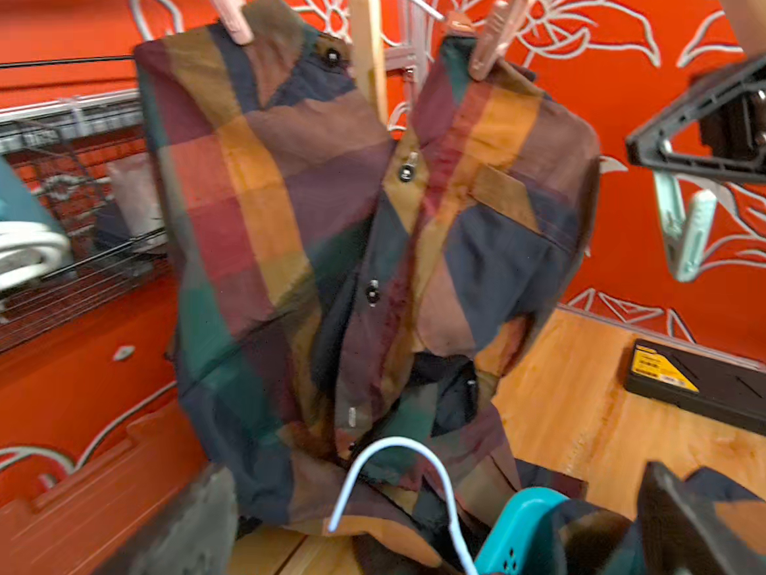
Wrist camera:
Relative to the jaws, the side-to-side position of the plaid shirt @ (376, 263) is 0.046 meters left.
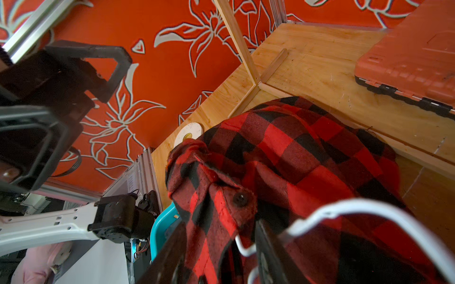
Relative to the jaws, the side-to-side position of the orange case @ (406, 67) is 0.302 meters right.
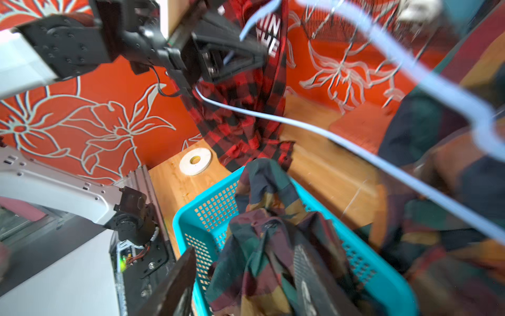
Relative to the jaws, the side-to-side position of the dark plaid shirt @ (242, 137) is 0.017 meters left.
